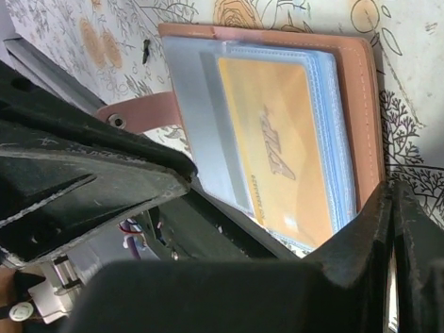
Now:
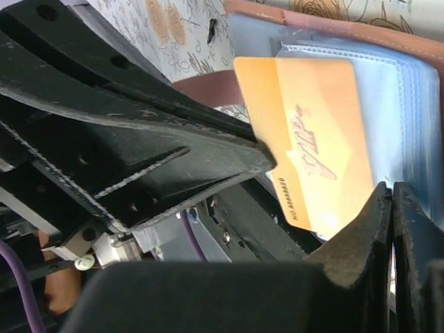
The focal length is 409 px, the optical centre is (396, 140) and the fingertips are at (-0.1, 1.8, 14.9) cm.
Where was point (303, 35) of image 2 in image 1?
[223, 44]
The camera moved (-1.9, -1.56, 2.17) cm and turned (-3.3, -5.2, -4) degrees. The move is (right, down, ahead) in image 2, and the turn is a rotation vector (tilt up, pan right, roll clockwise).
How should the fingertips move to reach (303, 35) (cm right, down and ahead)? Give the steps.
In image 1: (223, 44)
Lens distortion: small
With the camera's turn undone = (223, 44) rotated by (3.3, 5.2, 4) degrees = (271, 12)
Shift in x = 271 - 303 = -32 px
Pixels from centre = 271 - 396 = -125 px
Depth = (focal length * move right - pixels from centre * move ahead) / shift = (409 * (-1.9) - (-125) * 2.17) / (-32) = (-777.1 - (-271.25)) / (-32) = -505.85 / (-32) = 15.8 cm
Right of the camera = (x - centre x) * depth / focal length = (303 - 396) * 15.8 / 409 = -3.6 cm
Down from the camera = (y - centre y) * depth / focal length = (35 - 140) * 15.8 / 409 = -4.1 cm
From the fingertips = (right, down, depth) - fingertips = (-3.6, -4.1, 15.8) - (-0.1, 1.8, 14.9) = (-3.5, -5.9, 0.9) cm
Between the fingers? no
